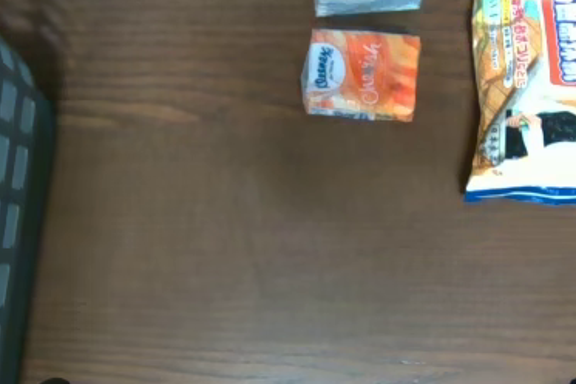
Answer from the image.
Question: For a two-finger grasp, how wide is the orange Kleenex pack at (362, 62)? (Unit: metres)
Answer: About 0.07 meters.

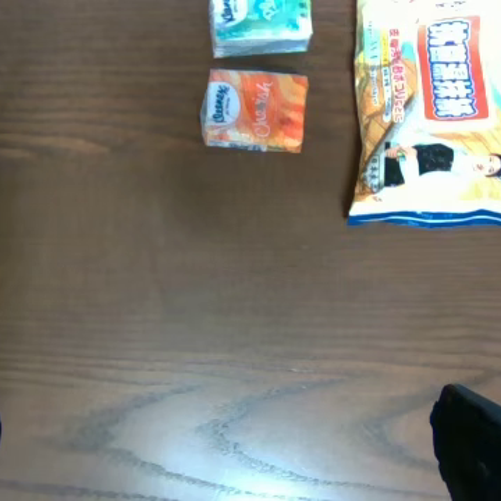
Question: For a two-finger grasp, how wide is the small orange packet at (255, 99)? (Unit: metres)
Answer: About 0.07 meters.

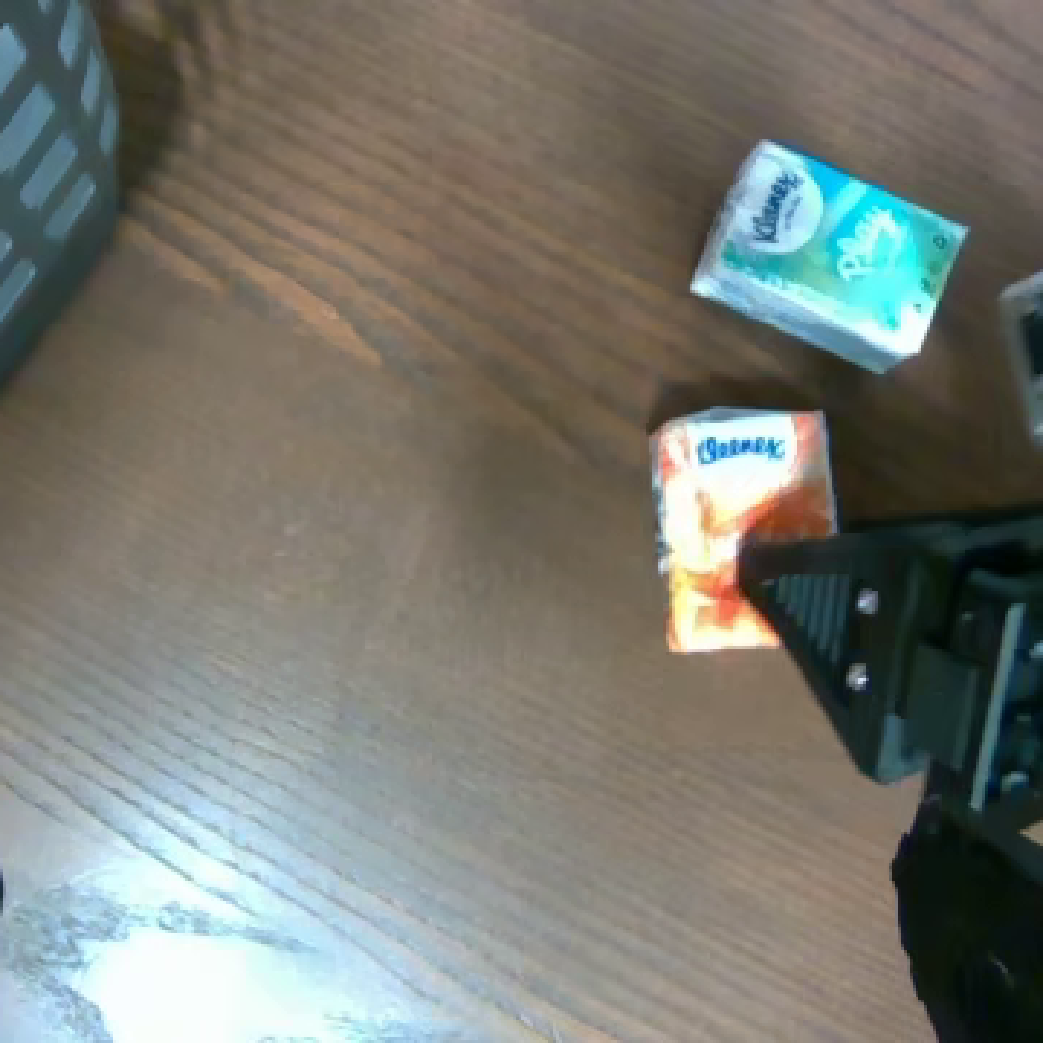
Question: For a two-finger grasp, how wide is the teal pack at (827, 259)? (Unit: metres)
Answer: About 0.05 meters.

